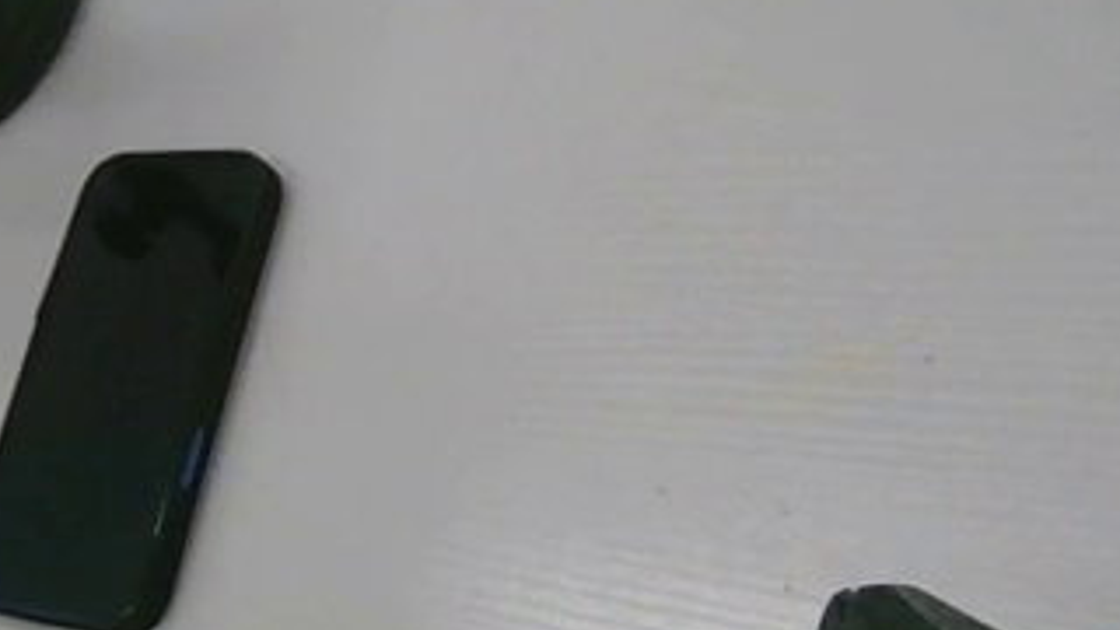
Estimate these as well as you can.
Say someone nudges the black phone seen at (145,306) straight toward the middle of the picture. Would it slide left or right? Format: JSON
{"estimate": "right"}
If the image were rotated 180 degrees, which side would the black phone be on, left or right? Format: JSON
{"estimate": "right"}
